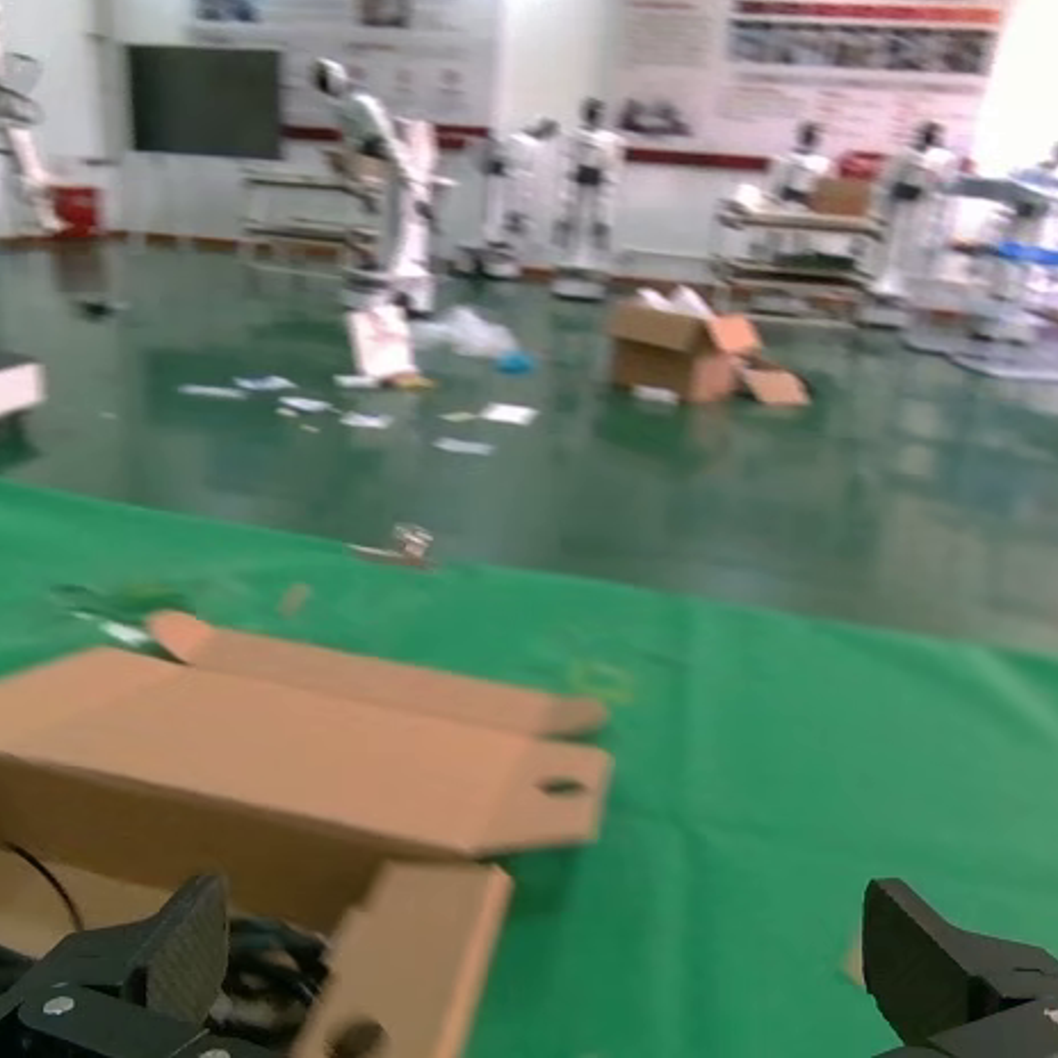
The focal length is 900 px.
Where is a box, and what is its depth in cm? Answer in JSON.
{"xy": [682, 352], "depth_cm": 399.6}
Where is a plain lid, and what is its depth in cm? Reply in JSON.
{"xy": [420, 783], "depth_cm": 44.2}
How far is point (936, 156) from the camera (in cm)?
513.0
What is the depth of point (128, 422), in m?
3.348
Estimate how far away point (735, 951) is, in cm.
39.8
